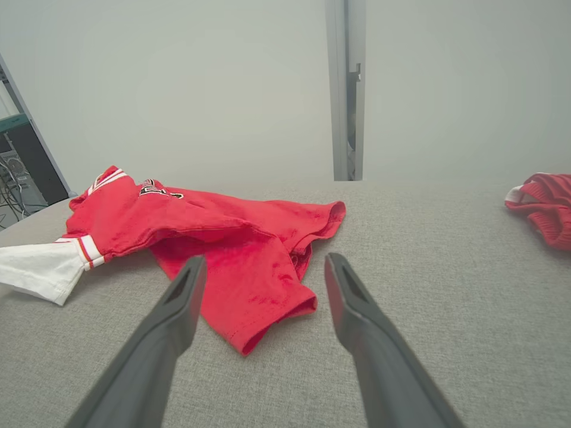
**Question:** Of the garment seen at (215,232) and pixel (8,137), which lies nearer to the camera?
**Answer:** the garment seen at (215,232)

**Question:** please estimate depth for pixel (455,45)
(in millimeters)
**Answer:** 580 mm

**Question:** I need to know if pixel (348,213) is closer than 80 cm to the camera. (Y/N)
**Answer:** Y

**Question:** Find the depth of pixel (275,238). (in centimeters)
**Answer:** 26.3 cm

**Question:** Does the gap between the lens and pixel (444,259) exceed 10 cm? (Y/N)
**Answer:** Y

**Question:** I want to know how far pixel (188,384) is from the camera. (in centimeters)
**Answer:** 18.3 cm

